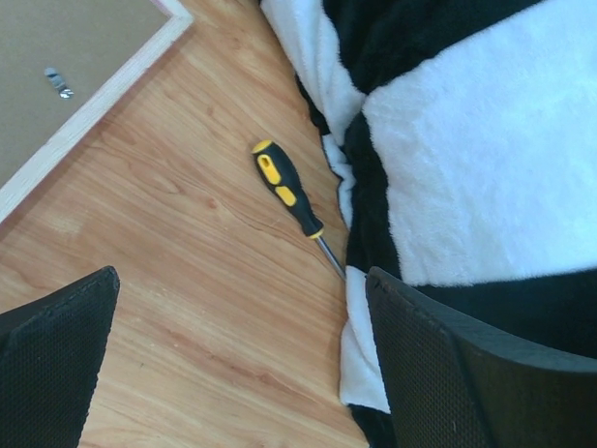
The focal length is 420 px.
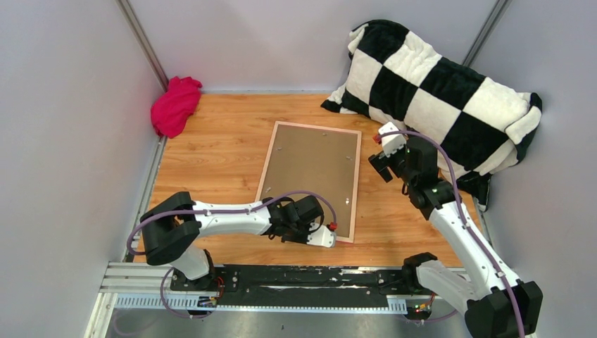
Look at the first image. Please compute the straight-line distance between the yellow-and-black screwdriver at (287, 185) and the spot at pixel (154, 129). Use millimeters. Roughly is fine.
about 123 millimeters
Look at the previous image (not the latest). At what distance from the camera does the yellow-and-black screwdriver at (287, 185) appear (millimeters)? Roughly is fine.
about 371 millimeters
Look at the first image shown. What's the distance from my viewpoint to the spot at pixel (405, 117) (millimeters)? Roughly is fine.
about 295 millimeters
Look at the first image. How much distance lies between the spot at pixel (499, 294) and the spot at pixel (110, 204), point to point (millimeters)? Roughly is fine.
about 277 millimeters
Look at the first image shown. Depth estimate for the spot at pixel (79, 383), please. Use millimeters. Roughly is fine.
about 112 millimeters
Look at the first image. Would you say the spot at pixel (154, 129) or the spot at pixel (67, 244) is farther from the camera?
the spot at pixel (154, 129)
